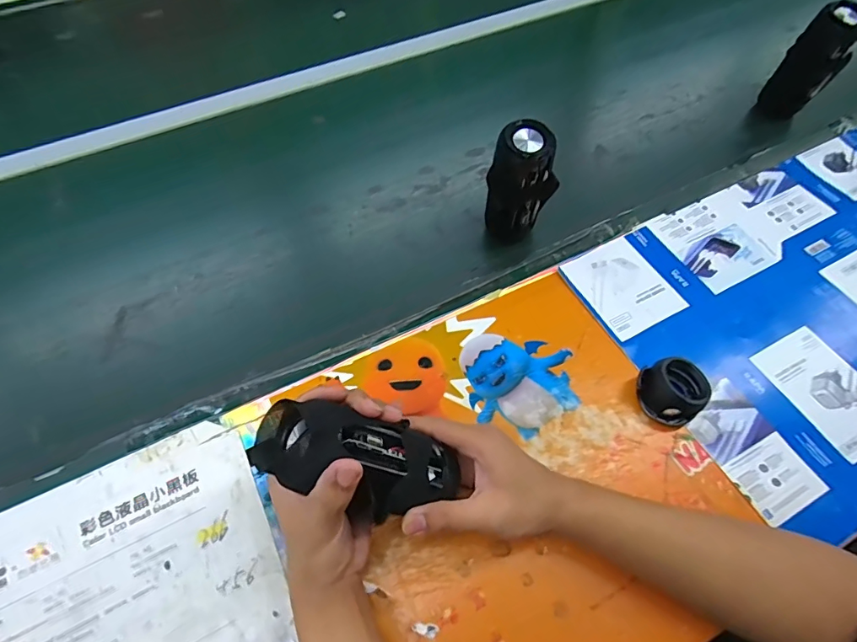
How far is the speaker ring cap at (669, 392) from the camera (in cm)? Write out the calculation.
Opposite edges: (635, 392), (711, 392)
Physical size ≈ 7.8 cm
Size in the image = 711 − 635 = 76 px
Focal length ≈ 470 px
Depth = focal length × physical size ÷ size in the image = 470 × 7.8 ÷ 76 = 48.2 cm
